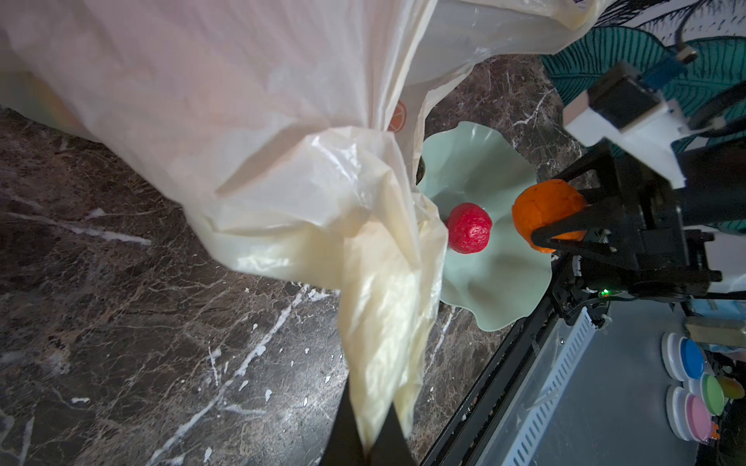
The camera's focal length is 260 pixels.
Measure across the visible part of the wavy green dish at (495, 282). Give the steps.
True size ~ 22.2 cm
Edges: (464, 122), (506, 325)
Size in the image = sqrt((506 - 464)**2 + (325 - 122)**2) = 207 px
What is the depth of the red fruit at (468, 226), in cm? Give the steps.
True size ~ 5.5 cm
Edges: (462, 253), (474, 204)
Size in the image = sqrt((474 - 462)**2 + (253 - 204)**2) = 50 px
Distance = focal length * true size / size in the image = 260 * 5.5 / 50 = 28.6 cm
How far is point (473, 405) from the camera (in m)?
0.32
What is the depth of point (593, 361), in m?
0.44
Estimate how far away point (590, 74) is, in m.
0.56
